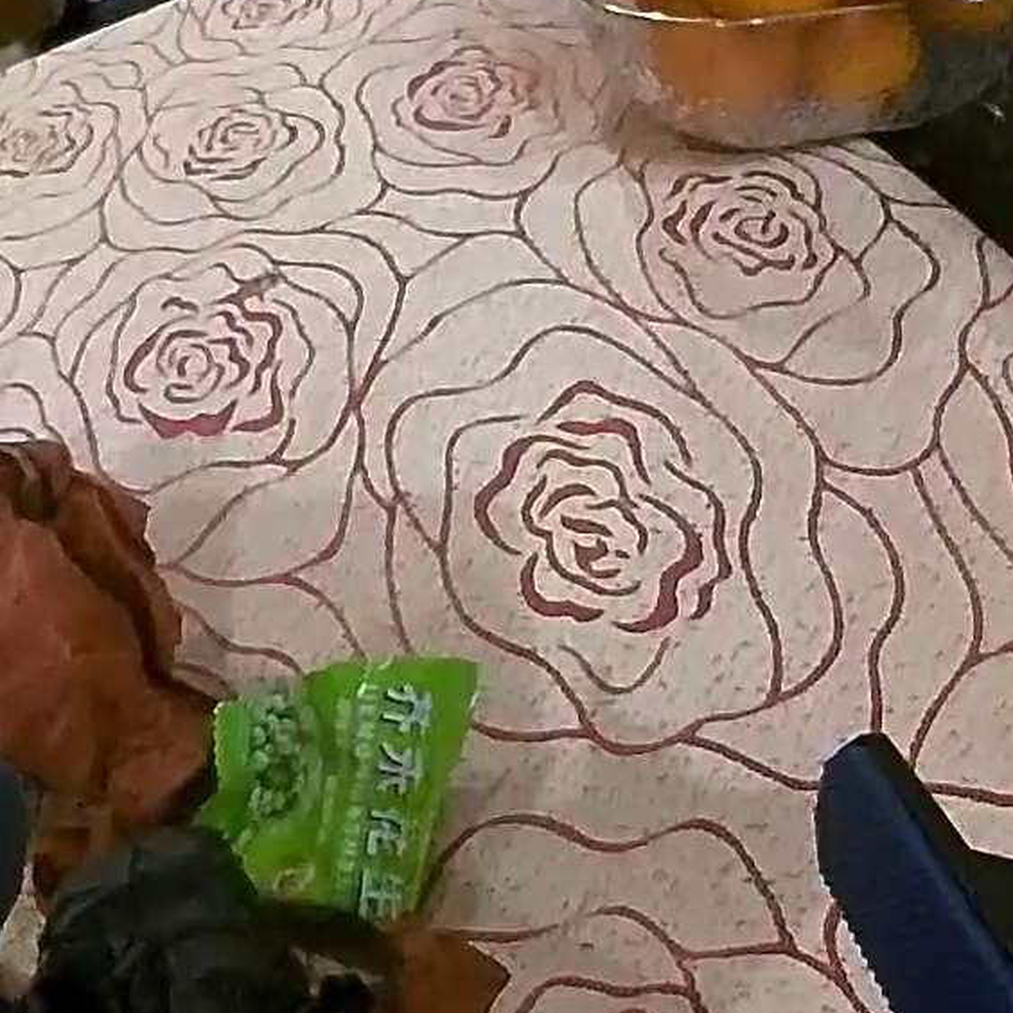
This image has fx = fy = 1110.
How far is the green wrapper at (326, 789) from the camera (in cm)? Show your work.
Physical span ≈ 4.9 cm
Opposite edges: (300, 901), (356, 661)
Apparent span = √((356 − 300)² + (901 − 661)²) = 246 px
Distance = focal length × physical span ÷ apparent span = 1110 × 4.9 ÷ 246 = 22.1 cm
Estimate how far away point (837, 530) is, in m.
0.246
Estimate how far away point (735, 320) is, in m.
0.302
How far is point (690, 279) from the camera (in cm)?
31.9
